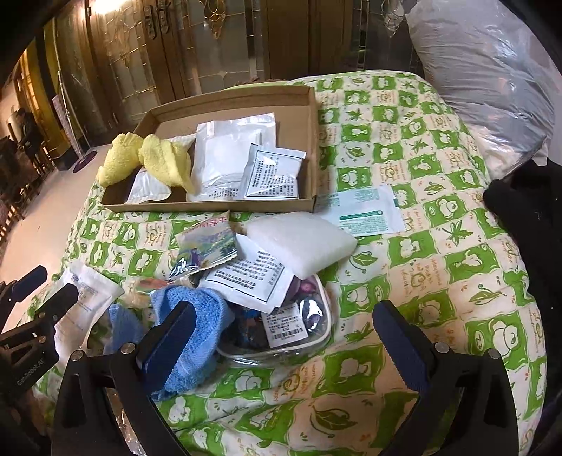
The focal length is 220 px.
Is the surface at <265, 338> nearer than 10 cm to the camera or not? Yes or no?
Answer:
No
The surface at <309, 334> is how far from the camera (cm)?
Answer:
Approx. 16.0 cm
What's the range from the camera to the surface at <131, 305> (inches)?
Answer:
Approx. 7.0 in
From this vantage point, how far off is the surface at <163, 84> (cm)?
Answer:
Approx. 100.2 cm
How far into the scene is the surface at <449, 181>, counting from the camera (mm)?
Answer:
Approx. 189 mm
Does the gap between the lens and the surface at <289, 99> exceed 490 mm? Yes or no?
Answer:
No
